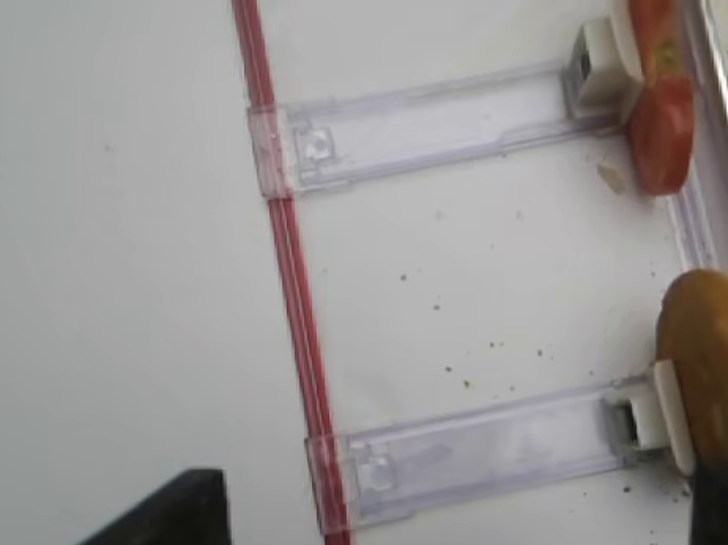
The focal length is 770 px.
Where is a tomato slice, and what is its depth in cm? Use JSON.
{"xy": [662, 126], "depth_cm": 27.5}
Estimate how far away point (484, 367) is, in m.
0.32
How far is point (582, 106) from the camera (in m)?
0.32
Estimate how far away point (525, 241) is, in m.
0.32
